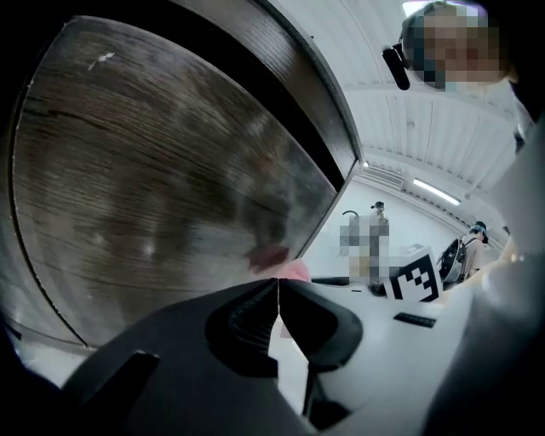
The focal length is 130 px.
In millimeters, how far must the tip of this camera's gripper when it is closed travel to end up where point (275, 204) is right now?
74

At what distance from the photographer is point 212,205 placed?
100 mm

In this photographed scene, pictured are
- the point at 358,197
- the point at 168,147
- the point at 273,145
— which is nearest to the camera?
the point at 168,147

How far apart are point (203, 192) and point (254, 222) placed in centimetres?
6.1

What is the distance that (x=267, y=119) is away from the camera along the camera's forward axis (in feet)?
0.296

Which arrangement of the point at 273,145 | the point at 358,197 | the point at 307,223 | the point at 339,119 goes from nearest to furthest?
the point at 273,145, the point at 339,119, the point at 307,223, the point at 358,197

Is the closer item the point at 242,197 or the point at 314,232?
the point at 242,197

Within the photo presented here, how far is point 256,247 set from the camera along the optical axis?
0.155 metres

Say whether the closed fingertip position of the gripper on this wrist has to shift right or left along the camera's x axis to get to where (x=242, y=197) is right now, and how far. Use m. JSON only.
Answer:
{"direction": "left", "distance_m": 0.037}

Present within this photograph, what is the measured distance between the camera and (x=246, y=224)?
13.0cm

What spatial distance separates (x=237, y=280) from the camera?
0.163 meters

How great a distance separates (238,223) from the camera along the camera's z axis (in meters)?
0.124

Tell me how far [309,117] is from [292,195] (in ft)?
0.279

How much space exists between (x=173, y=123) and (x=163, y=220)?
69 mm

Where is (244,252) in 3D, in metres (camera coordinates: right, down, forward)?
(-0.035, 0.041, 0.147)

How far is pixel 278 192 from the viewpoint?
0.442ft

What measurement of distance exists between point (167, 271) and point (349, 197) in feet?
15.382

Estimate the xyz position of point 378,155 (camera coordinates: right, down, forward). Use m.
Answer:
(2.505, -1.507, 2.426)

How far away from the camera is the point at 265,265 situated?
184 mm

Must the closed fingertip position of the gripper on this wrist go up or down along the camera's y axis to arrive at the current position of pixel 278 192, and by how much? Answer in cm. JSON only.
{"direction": "up", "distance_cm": 8.0}

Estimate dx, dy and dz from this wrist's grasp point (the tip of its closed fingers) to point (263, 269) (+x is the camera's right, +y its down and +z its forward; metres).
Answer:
(-0.025, 0.025, 0.076)

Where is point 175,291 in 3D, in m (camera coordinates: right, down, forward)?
(-0.112, 0.084, 0.113)

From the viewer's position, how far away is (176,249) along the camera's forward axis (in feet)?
0.319

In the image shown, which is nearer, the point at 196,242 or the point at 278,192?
the point at 196,242

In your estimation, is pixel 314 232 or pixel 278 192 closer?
pixel 278 192

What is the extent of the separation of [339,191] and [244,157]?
0.577 ft

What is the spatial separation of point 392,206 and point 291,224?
4.342 m
